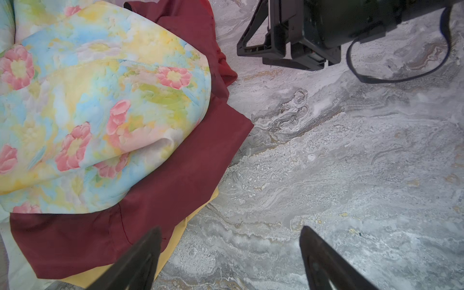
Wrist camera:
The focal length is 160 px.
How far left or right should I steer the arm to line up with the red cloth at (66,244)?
That's 0.207 metres to the left.

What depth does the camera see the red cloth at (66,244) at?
Estimated at 0.207 metres.

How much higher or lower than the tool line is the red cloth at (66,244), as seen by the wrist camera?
Roughly 0.114 metres down.

